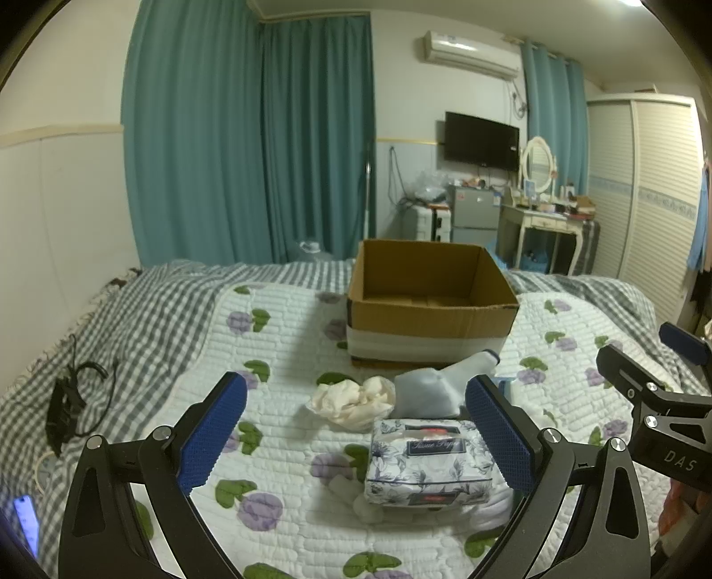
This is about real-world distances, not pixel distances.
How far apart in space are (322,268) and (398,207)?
1727 mm

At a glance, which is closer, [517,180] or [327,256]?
[327,256]

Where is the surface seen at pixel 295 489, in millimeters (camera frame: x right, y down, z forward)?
(-58, 190, 223)

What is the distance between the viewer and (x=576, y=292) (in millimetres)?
504

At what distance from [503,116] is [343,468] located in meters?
2.670

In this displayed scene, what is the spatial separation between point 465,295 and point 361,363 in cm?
25.3

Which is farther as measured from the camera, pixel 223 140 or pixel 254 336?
pixel 223 140

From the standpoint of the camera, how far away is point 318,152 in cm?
199.7

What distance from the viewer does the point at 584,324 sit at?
1.283ft

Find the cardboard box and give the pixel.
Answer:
(428, 307)

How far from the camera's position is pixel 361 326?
324 mm

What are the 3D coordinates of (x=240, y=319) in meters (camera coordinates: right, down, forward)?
(-0.183, 0.031, 0.414)

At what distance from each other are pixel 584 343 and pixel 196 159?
151.8 cm

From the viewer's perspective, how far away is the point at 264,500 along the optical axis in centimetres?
20.5

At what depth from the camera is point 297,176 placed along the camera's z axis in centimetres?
206.2

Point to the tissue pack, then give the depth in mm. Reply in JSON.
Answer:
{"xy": [430, 462], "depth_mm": 190}

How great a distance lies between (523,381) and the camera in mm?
326

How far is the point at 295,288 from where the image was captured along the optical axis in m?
0.476

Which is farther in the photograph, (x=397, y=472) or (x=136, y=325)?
(x=136, y=325)
